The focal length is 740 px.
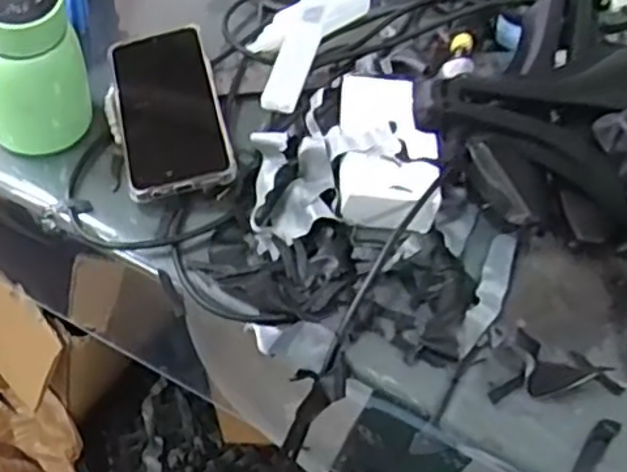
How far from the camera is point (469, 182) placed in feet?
1.888

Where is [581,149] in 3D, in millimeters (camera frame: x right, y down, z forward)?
(179, -56, 585)

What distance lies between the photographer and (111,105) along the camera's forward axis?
57.9 cm

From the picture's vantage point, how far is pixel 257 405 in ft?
3.199

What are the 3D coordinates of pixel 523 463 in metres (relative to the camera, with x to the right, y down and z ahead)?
(0.122, 0.139, 0.470)

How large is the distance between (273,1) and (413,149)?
229 mm

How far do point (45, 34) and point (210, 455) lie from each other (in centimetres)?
68.0

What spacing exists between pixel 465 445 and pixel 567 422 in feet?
0.201

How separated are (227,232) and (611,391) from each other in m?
0.267

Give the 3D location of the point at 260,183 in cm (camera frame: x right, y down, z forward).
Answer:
(-4.1, -3.6, 54.4)

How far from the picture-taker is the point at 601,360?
0.520 m

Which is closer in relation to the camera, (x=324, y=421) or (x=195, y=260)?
(x=195, y=260)

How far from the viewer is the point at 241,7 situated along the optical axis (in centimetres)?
70.2

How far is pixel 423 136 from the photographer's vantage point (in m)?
0.568

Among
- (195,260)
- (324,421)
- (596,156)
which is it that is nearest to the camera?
(195,260)

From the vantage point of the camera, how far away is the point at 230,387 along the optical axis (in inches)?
38.94

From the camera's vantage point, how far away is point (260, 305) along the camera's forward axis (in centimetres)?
49.1

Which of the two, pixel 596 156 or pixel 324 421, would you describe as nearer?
pixel 596 156

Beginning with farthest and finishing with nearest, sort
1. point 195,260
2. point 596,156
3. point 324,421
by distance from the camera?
point 324,421, point 596,156, point 195,260

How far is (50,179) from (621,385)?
43.2 centimetres

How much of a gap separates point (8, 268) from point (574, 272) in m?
0.603

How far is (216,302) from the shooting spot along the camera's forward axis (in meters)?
0.500
